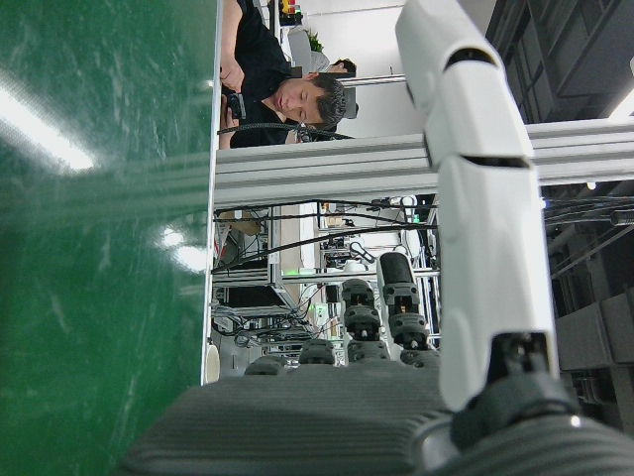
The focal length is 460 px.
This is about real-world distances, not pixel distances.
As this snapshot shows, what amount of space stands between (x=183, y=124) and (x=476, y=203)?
0.28 metres

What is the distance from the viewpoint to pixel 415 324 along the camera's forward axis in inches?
8.60

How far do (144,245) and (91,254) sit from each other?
2.05 inches

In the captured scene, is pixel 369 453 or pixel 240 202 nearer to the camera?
pixel 369 453

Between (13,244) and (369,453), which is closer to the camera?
(369,453)

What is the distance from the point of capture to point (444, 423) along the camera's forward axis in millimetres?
71

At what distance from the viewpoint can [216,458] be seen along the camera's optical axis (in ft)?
0.24

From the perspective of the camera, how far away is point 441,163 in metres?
0.07

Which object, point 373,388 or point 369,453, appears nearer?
point 369,453

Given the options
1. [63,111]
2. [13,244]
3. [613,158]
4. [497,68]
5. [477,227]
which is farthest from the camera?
[613,158]

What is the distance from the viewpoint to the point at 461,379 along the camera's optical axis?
2.39 inches

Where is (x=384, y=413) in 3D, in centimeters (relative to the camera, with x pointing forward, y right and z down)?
(8.1, 1.2, 3.0)

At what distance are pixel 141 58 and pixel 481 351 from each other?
0.800 ft

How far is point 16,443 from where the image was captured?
0.433 feet

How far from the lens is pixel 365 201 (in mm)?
508

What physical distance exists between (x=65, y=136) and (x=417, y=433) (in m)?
0.16

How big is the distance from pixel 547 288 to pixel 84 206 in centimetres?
16.9

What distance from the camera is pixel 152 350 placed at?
23.6cm

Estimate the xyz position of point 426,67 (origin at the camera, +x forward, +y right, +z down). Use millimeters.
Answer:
(79, 19, -30)

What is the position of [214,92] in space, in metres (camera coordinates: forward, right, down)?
(0.401, -0.091, -0.130)

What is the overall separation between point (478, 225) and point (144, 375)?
0.21 meters

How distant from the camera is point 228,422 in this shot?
0.08 meters

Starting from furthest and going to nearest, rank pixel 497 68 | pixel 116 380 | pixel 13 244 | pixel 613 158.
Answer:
pixel 613 158, pixel 116 380, pixel 13 244, pixel 497 68
